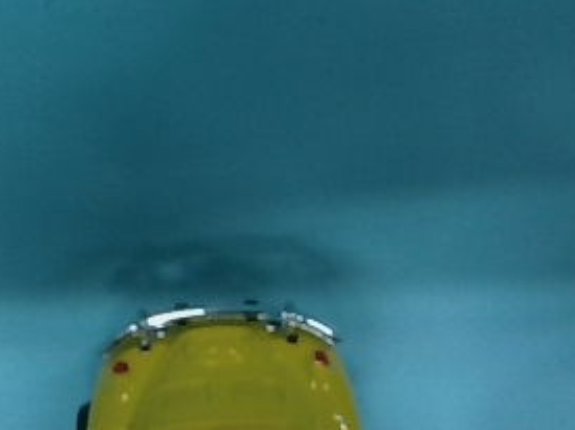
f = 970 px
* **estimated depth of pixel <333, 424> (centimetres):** 14.7
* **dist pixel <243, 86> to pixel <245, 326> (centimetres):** 4.4
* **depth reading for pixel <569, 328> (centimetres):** 17.6
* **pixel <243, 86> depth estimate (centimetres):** 17.1
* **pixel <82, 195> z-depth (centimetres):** 17.0
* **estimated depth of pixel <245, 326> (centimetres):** 15.5
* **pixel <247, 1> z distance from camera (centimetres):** 17.1
